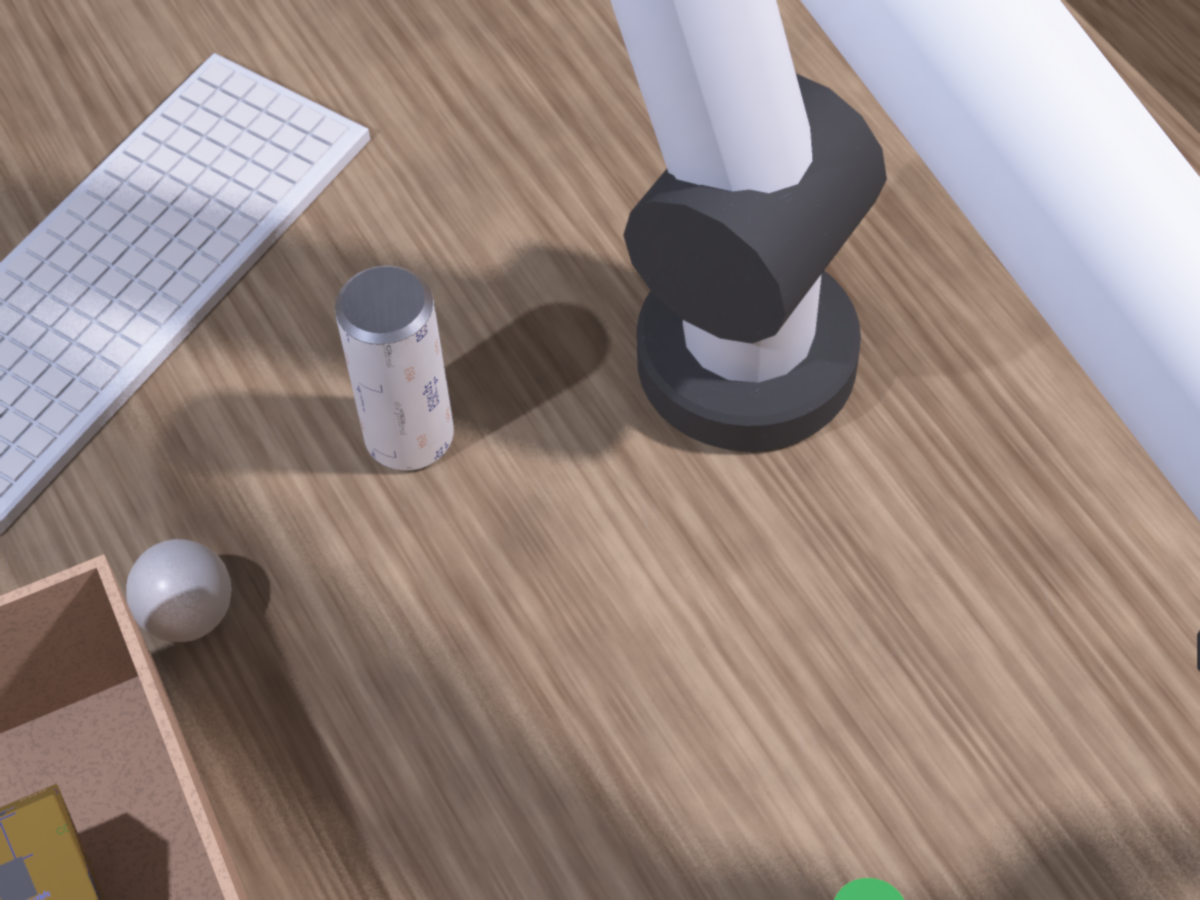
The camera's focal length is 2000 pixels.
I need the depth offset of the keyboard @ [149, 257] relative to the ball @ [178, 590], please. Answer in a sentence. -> The keyboard @ [149, 257] is more remote from the camera than the ball @ [178, 590] by 0.175m.
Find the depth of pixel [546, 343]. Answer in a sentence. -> The z-distance from the camera to pixel [546, 343] is 1.222m.
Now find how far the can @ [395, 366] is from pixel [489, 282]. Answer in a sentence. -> The real-world distance between pixel [489, 282] and the can @ [395, 366] is approximately 0.182m.
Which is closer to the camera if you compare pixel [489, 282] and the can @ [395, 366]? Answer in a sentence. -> Of pixel [489, 282] and the can @ [395, 366], the one in front from the camera's view is the can @ [395, 366].
